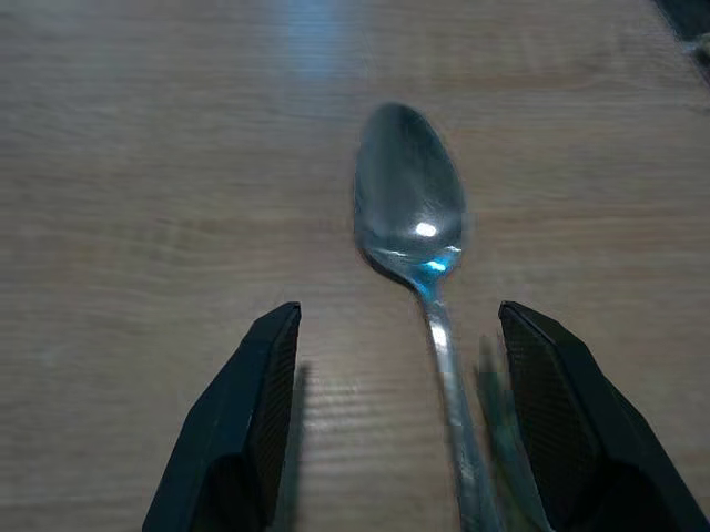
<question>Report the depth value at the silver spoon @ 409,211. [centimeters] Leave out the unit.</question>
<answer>14.0</answer>
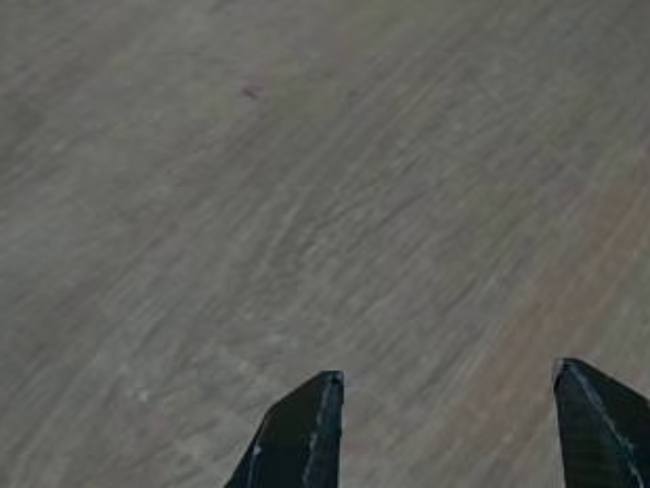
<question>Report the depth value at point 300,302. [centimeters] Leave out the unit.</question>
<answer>24.4</answer>
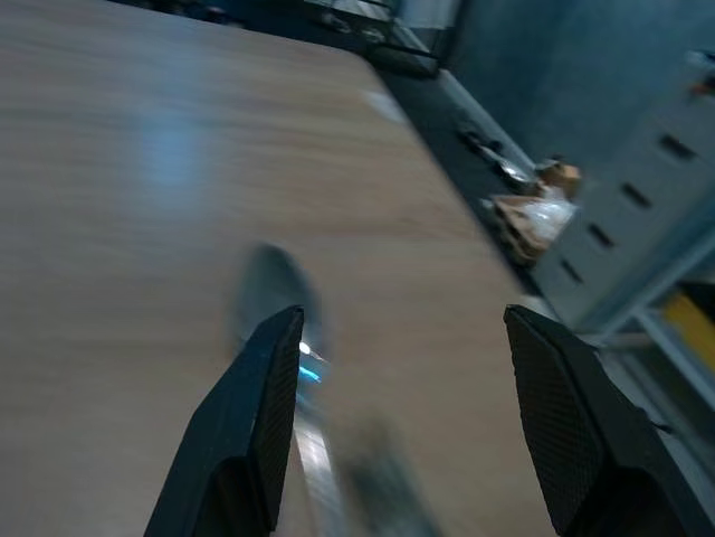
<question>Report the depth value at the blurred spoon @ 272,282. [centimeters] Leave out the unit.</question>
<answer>20.2</answer>
